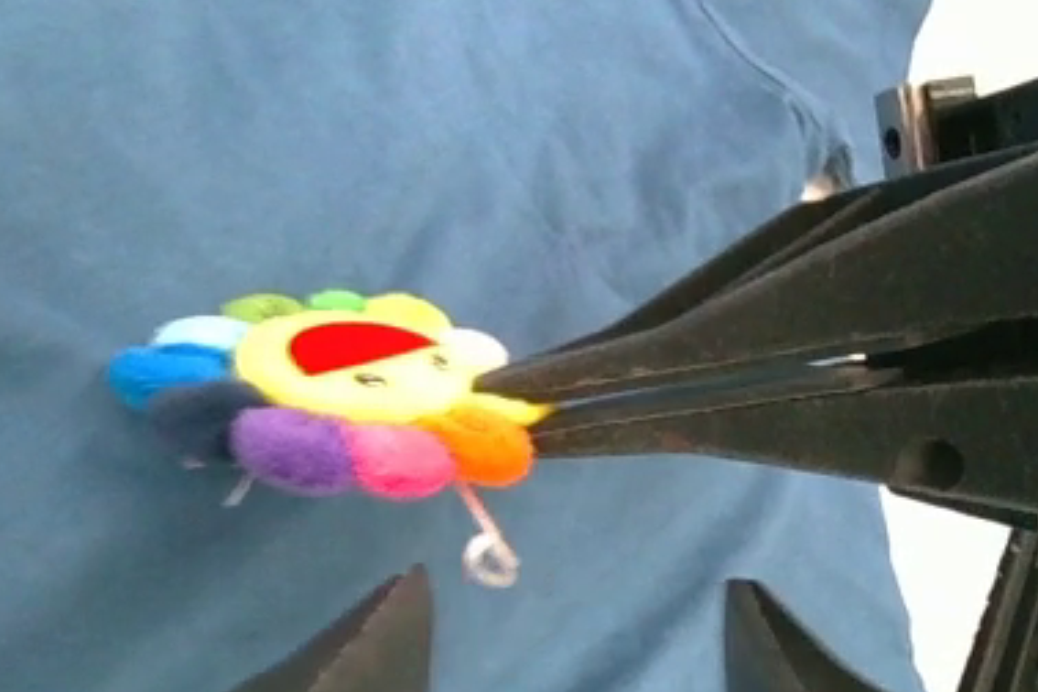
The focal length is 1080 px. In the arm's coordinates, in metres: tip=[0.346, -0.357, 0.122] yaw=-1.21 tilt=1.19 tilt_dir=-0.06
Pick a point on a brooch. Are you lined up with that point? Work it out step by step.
Brooch: pixel (328, 385)
Going straight down, the gripper lands at: (249, 608)
Error right in the image ≈ -0.019 m (measured parallel to the ground, though from here the point appears right of the landing spot)
Error up in the image ≈ 0.033 m
Image right, in the arm's axes = (cos(yaw), sin(yaw)) = (cos(-1.21), sin(-1.21)) = (0.353, -0.936)
Image up, in the arm's axes = (-sin(yaw), cos(yaw)) = (0.936, 0.353)
Move = error right × image right + error up × image up = -0.019 × (0.353, -0.936) + 0.033 × (0.936, 0.353) = (0.024, 0.029) m
Target = tip + move = (0.346, -0.357) + (0.024, 0.029) = (0.370, -0.328) m
Distance to move = √(0.024² + 0.029²) = 0.038 m
Lined up (within 0.02 m)? 0.038 ≥ 0.02, so no
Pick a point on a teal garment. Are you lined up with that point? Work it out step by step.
Teal garment: pixel (149, 70)
Going straight down, the gripper lands at: (249, 608)
Error right in the image ≈ -0.027 m
Error up in the image ≈ 0.103 m
Image right, in the arm's axes = (cos(yaw), sin(yaw)) = (cos(-1.21), sin(-1.21)) = (0.353, -0.936)
Image up, in the arm's axes = (-sin(yaw), cos(yaw)) = (0.936, 0.353)
Move = error right × image right + error up × image up = -0.027 × (0.353, -0.936) + 0.103 × (0.936, 0.353) = (0.087, 0.062) m
Target = tip + move = (0.346, -0.357) + (0.087, 0.062) = (0.433, -0.295) m
Distance to move = √(0.087² + 0.062²) = 0.107 m
Lined up (within 0.02 m)? 0.107 ≥ 0.02, so no
